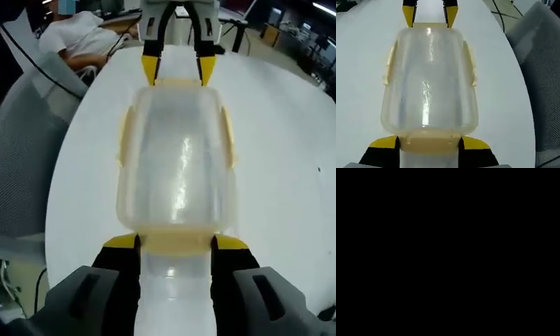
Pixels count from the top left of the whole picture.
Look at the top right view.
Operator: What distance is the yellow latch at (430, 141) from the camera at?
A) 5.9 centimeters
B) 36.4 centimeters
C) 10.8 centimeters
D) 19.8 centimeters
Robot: C) 10.8 centimeters
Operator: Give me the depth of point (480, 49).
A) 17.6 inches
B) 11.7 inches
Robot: B) 11.7 inches
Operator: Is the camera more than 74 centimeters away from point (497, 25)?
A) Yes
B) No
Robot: B) No
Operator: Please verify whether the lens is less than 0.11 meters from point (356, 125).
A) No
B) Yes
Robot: A) No
